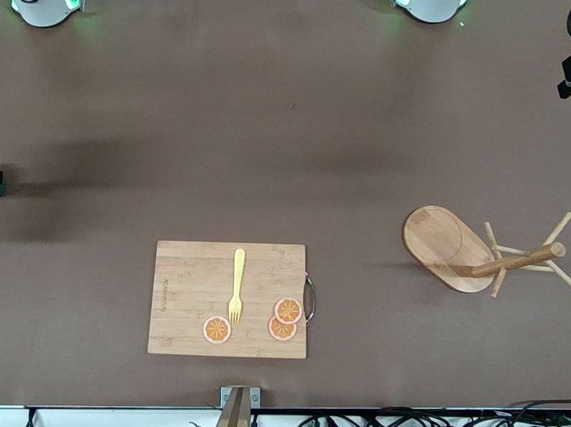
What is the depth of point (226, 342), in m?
0.983
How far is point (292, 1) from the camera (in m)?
1.302
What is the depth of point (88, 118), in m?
1.199
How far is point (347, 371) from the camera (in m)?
0.977
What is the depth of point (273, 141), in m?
1.165
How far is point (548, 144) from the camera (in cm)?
114.8
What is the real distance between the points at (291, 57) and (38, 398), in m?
0.983
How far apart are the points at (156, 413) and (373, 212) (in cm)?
63.5
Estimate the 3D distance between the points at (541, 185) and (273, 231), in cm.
64.2
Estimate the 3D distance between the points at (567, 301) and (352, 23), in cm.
82.9
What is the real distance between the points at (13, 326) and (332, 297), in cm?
68.9
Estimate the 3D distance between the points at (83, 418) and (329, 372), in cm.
51.1
